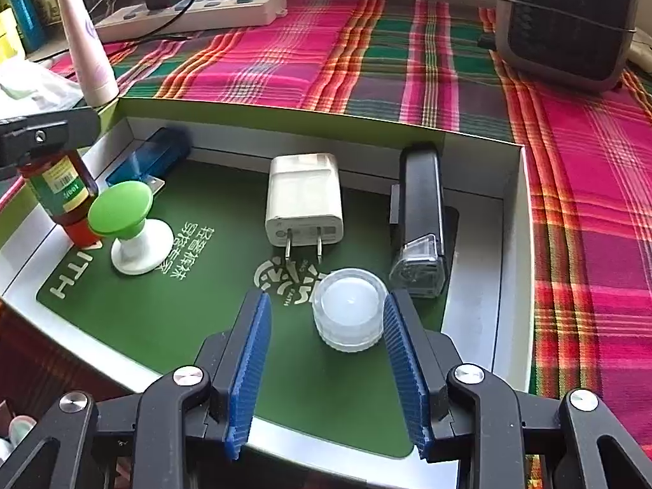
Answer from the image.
(1) With pixel rows counted downward from the top edge, which has the smaller row number, the white wall charger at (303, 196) or the small translucent white cap at (349, 299)?
Solution: the white wall charger
(2) If this photo were flipped upside down, would the small translucent white cap at (349, 299) appear below the white wall charger?
Solution: no
